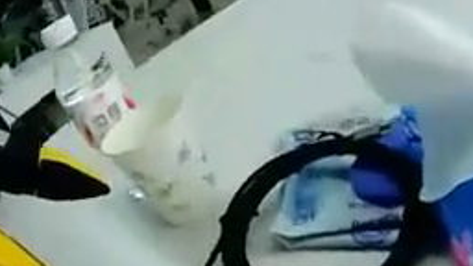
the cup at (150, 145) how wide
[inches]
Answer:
Approx. 2.2 inches.
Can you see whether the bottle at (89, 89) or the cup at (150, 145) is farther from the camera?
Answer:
The bottle.
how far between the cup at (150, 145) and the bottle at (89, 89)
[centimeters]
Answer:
Approx. 9.4 centimeters.
